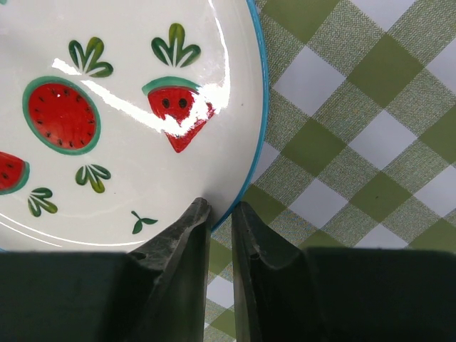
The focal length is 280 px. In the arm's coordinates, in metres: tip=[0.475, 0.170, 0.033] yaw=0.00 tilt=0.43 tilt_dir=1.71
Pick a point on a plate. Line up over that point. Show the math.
Plate: pixel (133, 110)
Spot straight below the gripper: (221, 202)
Offset right in the picture ≈ -0.044 m
Offset up in the picture ≈ 0.048 m
Picture right, in the arm's axes = (cos(yaw), sin(yaw)) = (cos(0.00), sin(0.00)) = (1.000, 0.000)
Picture up, in the arm's axes = (-sin(yaw), cos(yaw)) = (0.000, 1.000)
Move = offset right × picture right + offset up × picture up = -0.044 × (1.000, 0.000) + 0.048 × (0.000, 1.000) = (-0.044, 0.048) m
New position = tip + move = (0.475, 0.170) + (-0.044, 0.048) = (0.431, 0.218) m
Length of the move = √((-0.044)² + 0.048²) = 0.065 m
Lined up before moving (within 0.02 m)? 0.065 ≥ 0.02, so no
